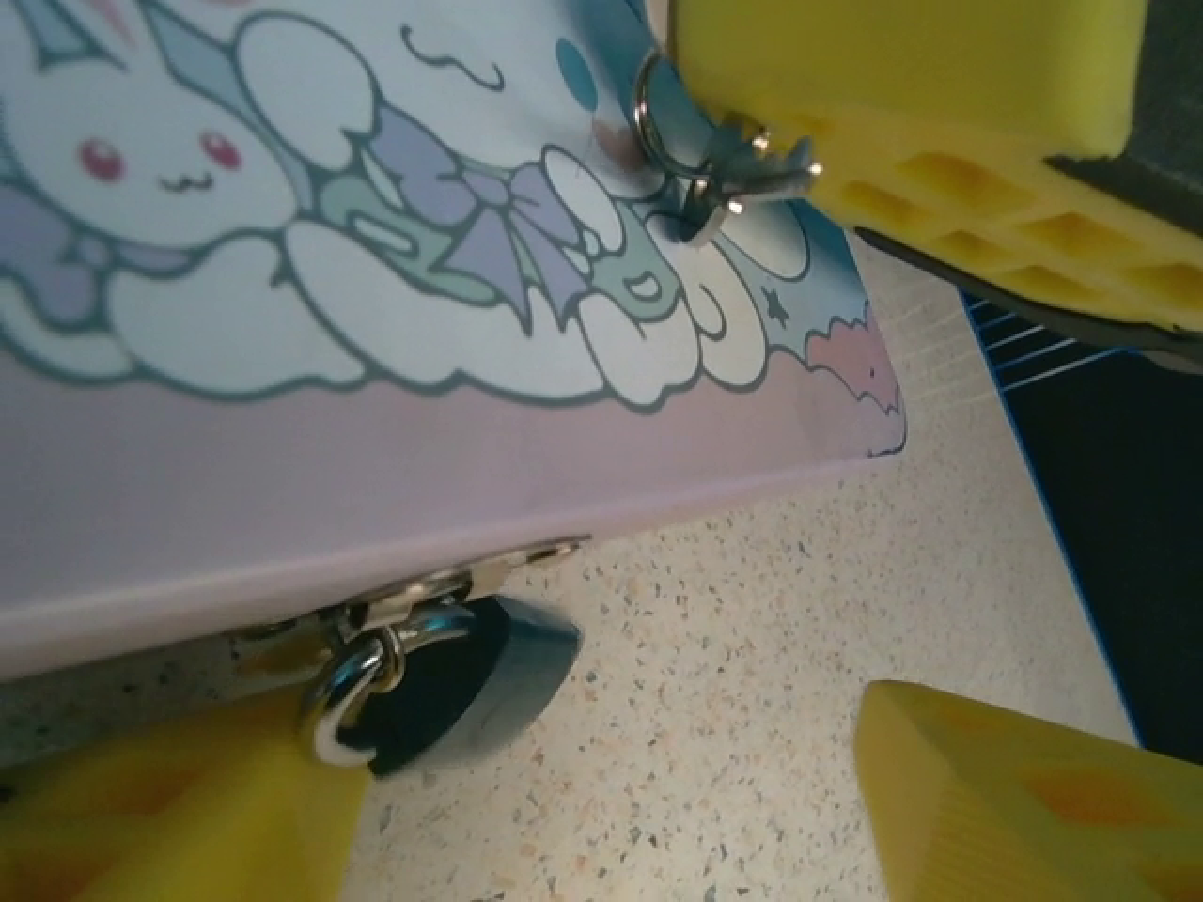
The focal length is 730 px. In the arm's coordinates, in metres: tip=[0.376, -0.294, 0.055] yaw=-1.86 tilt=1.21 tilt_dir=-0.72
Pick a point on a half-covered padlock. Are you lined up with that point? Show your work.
Half-covered padlock: pixel (467, 668)
Spot straight below the gripper: (418, 752)
Error right in the picture ≈ -0.015 m (measured parallel to the ground, though from here the point appears right of the landing spot)
Error up in the picture ≈ 0.006 m
Picture right, in the arm's axes = (cos(yaw), sin(yaw)) = (cos(-1.86), sin(-1.86)) = (-0.285, -0.958)
Picture up, in the arm's axes = (-sin(yaw), cos(yaw)) = (0.958, -0.285)
Move = error right × picture right + error up × picture up = -0.015 × (-0.285, -0.958) + 0.006 × (0.958, -0.285) = (0.010, 0.013) m
Target = tip + move = (0.376, -0.294) + (0.010, 0.013) = (0.386, -0.281) m
Distance to move = √(0.010² + 0.013²) = 0.016 m
Lined up (within 0.02 m)? 0.016 < 0.02, so yes
